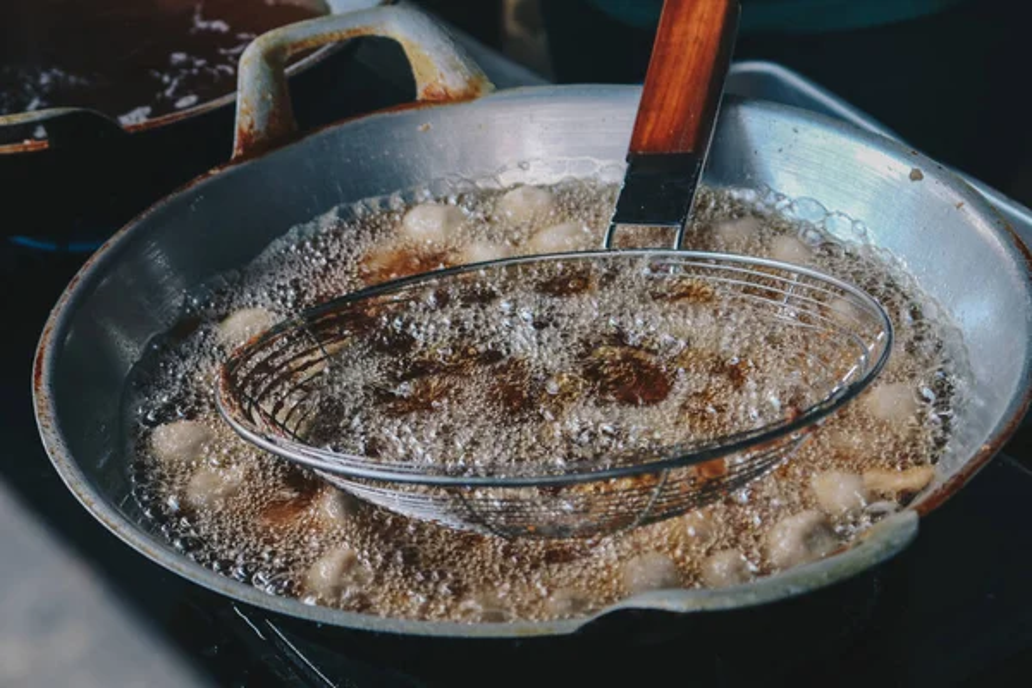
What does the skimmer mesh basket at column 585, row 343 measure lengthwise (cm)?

25.3 cm

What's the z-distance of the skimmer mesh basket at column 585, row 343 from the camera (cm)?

60.3 cm

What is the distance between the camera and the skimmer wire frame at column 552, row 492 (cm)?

53.5 cm

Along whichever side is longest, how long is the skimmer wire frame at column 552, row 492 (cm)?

21.9 cm

